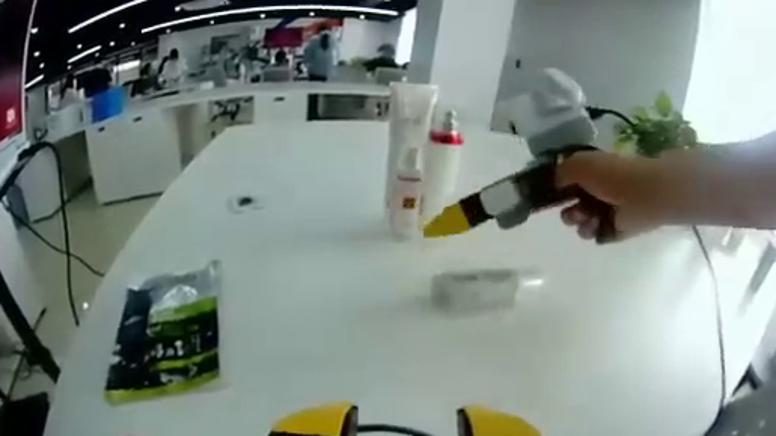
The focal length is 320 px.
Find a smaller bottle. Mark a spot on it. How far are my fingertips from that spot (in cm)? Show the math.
Where the fingertips would meet: at (403, 385), depth ≈ 12.4 cm
Smaller bottle: at (406, 193), depth ≈ 35.5 cm
Forward = object depth - fingertip depth = 35.5 - 12.4 = 23.1 cm
Right of the fingertips ≈ -0.1 cm
Down from the fingertips ≈ -12.8 cm
Distance = √(forward² + right² + down²) = √(23.1² + (-0.1)² + (-12.8)²) = 26.4 cm
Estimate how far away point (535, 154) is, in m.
0.246
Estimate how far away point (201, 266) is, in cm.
30.2
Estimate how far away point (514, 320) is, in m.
0.299
